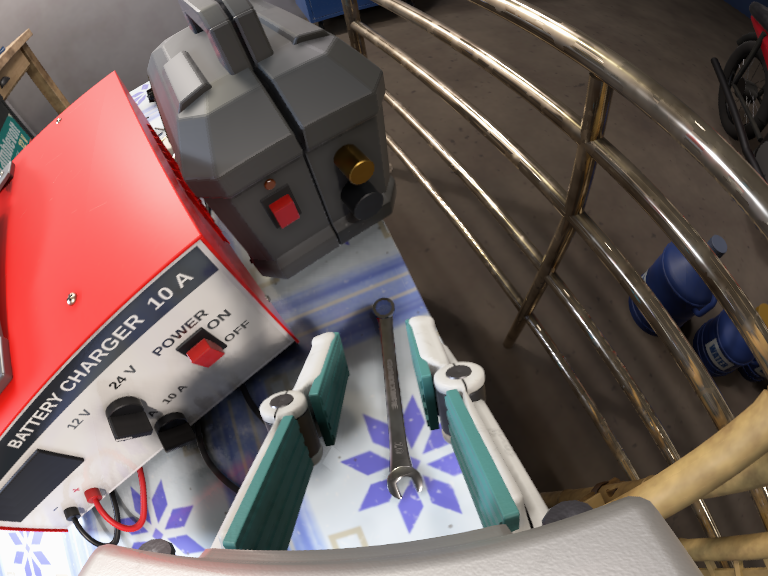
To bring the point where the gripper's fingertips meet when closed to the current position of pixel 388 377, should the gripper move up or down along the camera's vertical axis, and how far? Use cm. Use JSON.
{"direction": "down", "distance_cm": 2.6}

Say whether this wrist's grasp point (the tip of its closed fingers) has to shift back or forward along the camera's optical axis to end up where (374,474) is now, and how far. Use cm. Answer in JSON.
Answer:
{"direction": "forward", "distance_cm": 6.0}

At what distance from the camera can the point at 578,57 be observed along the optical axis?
306mm

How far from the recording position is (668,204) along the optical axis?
31.3 centimetres

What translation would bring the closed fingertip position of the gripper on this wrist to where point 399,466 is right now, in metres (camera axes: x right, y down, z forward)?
(0.013, 0.079, 0.057)

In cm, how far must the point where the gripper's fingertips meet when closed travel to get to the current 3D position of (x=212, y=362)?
10.1

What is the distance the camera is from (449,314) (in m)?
1.04

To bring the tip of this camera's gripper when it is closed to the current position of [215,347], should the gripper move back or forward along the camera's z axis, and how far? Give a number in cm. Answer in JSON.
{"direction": "forward", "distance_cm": 2.7}

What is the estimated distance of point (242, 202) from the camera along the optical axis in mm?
212

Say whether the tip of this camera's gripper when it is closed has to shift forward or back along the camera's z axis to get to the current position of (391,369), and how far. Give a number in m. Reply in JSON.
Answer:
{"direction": "forward", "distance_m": 0.086}

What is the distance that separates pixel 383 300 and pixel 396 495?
135 millimetres

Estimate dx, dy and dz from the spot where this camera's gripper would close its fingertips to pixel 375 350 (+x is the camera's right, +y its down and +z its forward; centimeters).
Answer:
(-0.3, 1.0, 9.9)

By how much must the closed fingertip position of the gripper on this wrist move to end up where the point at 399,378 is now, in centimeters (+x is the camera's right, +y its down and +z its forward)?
(1.4, 2.8, 8.8)

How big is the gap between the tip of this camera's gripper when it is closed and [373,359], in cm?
9.8

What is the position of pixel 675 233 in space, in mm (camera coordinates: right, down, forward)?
(295, -55, 308)

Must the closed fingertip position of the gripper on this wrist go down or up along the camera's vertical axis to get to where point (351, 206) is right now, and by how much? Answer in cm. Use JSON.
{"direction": "up", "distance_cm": 8.9}

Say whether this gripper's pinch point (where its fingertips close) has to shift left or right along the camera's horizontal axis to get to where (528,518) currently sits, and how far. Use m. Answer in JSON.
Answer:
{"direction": "right", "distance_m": 0.034}

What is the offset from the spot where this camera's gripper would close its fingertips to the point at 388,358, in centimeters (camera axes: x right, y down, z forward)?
(0.6, 1.4, 9.0)
